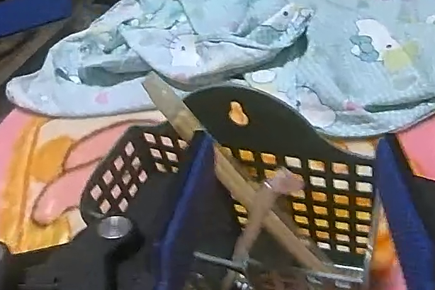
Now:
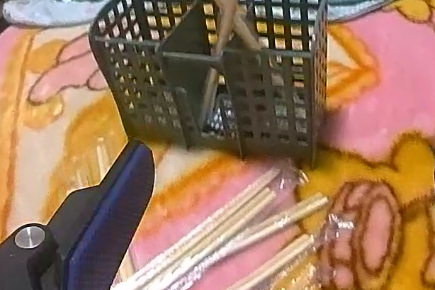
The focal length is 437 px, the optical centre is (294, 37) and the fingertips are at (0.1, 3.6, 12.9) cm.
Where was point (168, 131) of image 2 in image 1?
out of view
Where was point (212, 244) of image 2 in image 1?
out of view
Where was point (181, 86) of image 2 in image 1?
[199, 272]
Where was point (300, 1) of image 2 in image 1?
[348, 173]
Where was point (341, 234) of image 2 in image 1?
out of view
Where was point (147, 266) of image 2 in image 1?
out of view
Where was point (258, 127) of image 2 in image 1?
out of view
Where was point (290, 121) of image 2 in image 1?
out of view
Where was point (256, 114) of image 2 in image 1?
out of view
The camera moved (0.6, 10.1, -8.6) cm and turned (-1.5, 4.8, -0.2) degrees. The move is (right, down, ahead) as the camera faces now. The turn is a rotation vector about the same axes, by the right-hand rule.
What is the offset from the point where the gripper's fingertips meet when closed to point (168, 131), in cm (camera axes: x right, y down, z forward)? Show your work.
In image 1: out of view, so can't triangulate
Depth by eye ~ 35.2 cm
Right of the camera ~ -10.6 cm
Down from the camera ~ 8.0 cm
Offset = (right, down, depth) - fingertips = (-10.6, 8.0, 35.2) - (0.1, 3.6, 12.9) = (-10.7, 4.4, 22.3) cm
Would the fingertips close on that exact spot? no
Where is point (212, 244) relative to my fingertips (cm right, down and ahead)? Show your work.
In image 1: out of view, so can't triangulate
Depth by eye ~ 26.7 cm
Right of the camera ~ -5.5 cm
Down from the camera ~ 14.0 cm
Offset = (right, down, depth) - fingertips = (-5.5, 14.0, 26.7) - (0.1, 3.6, 12.9) = (-5.6, 10.4, 13.8) cm
Would the fingertips close on that exact spot? no
